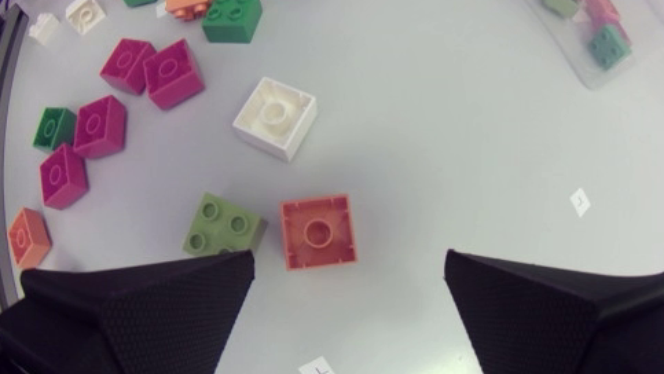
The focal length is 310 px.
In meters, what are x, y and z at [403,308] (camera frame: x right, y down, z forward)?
(0.036, 0.063, 0.150)

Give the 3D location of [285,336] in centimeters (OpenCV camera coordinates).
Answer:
(-2.5, 7.7, 14.7)

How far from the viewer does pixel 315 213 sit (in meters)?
0.144

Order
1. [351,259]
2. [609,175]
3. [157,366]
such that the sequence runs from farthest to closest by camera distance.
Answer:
[609,175] > [351,259] > [157,366]

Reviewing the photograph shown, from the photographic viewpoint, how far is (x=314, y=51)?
0.186 metres

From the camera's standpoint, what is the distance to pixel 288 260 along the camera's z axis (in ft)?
0.438

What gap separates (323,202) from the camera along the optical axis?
0.465 ft

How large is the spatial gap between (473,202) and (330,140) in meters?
0.088

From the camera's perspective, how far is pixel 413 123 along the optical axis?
0.571 ft

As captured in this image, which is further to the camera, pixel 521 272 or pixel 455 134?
pixel 455 134

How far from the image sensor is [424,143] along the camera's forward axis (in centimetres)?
17.1

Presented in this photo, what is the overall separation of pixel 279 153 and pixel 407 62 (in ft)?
0.332

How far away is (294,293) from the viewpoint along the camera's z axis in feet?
0.500

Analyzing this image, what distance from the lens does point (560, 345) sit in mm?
42

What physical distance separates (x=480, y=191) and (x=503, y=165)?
0.081 feet

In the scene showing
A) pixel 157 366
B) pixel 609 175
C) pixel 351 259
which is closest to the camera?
pixel 157 366

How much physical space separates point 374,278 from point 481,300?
8.1 centimetres

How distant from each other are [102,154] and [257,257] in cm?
12.6

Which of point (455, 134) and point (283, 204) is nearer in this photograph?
point (283, 204)

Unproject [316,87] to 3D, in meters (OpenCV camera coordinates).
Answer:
(-0.009, -0.059, 0.179)

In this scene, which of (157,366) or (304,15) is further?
(304,15)

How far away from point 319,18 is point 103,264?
216 mm

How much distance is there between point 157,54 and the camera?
161 millimetres
